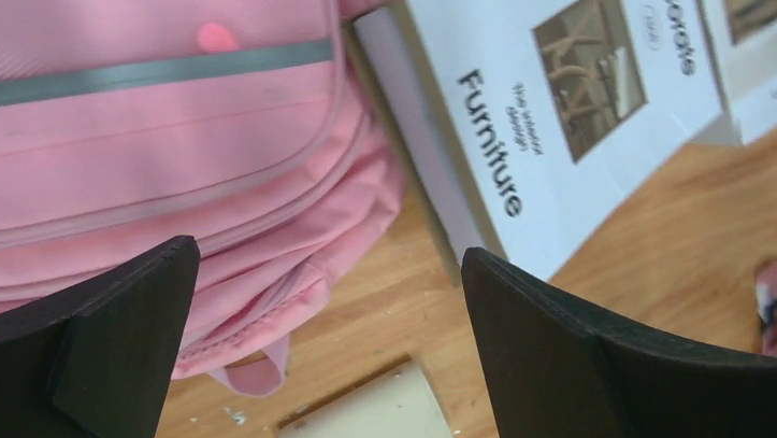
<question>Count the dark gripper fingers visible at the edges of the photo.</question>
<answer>Two</answer>
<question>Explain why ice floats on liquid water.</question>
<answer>Ice floats because it is less dense than liquid water.</answer>
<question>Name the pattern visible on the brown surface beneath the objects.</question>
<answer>Wood grain</answer>
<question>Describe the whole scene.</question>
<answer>A pink fabric bag with a grey strip lies on a wooden surface beside a white-covered book with "Furniture" printed on it. Another pale, flat object is at the bottom, and two dark gripper fingers reach in from the lower corners.</answer>
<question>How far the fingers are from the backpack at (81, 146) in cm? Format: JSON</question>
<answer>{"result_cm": 11.4}</answer>
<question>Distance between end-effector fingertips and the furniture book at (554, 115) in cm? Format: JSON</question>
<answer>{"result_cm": 15.3}</answer>
